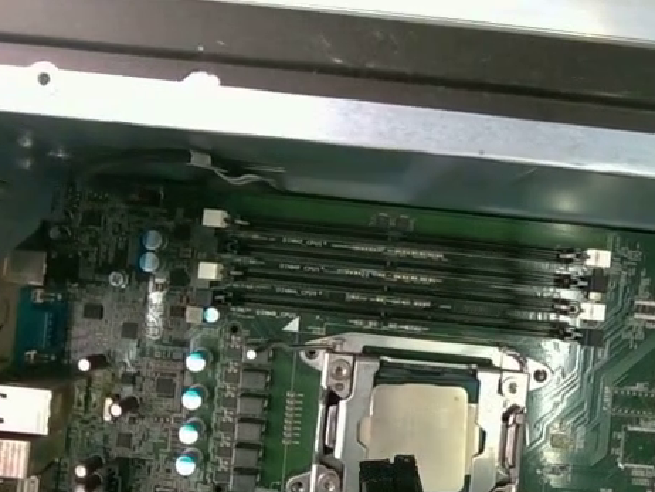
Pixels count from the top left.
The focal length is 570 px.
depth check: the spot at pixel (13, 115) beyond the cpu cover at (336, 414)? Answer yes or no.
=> no
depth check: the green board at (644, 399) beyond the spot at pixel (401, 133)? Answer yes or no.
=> yes
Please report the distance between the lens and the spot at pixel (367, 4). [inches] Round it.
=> 10 inches
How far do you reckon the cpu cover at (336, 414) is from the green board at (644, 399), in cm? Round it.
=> 13 centimeters
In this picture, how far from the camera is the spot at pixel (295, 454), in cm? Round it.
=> 23 centimeters
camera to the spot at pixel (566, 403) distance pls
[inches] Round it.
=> 9 inches
